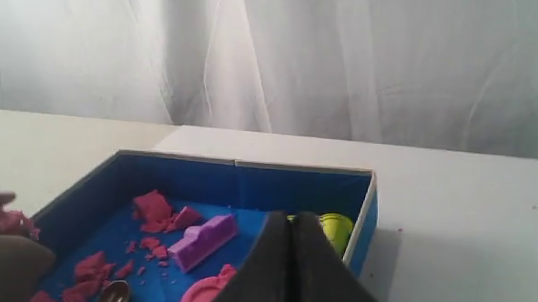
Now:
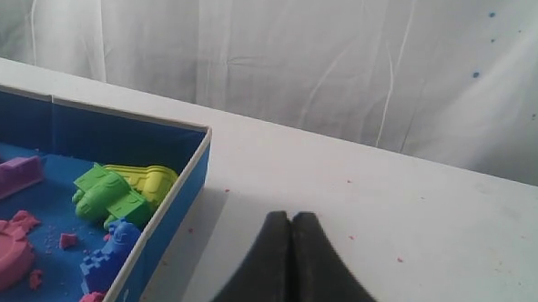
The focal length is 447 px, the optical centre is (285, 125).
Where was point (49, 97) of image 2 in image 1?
[233, 161]
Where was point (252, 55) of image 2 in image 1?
[401, 84]
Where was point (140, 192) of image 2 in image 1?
hidden
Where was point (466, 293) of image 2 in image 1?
out of view
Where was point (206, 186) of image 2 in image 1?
[378, 228]
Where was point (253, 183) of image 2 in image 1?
[425, 219]
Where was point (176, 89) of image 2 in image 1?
[331, 128]
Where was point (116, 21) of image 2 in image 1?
[272, 76]
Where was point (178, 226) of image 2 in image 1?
[360, 271]
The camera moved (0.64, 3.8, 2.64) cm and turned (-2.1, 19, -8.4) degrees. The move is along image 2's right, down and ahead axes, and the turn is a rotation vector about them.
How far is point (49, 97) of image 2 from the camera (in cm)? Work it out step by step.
Match in image 1: (233, 161)
Lens distortion: small
Corrected for the turn = (233, 161) rotated by (2.1, -19, 8.4) degrees = (67, 127)
Shift in y = 127 - 97 = 30 px
Pixels from centre = 127 - 125 = 2 px
Depth = (focal length · move down - pixels from centre · move ahead) / shift = (447 · 3.8 - 2 · 2.64) / 30 = (1698.6 - 5.28) / 30 = 1693.32 / 30 = 56.4 cm
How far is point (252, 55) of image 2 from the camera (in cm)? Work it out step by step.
Match in image 1: (401, 84)
Lens distortion: small
Corrected for the turn = (401, 84) rotated by (2.1, -19, 8.4) degrees = (257, 75)
Shift in y = 75 - 55 = 20 px
Pixels from centre = 75 - 125 = -50 px
Depth = (focal length · move down - pixels from centre · move ahead) / shift = (447 · 3.8 - (-50) · 2.64) / 20 = (1698.6 - (-132)) / 20 = 1830.6 / 20 = 91.5 cm
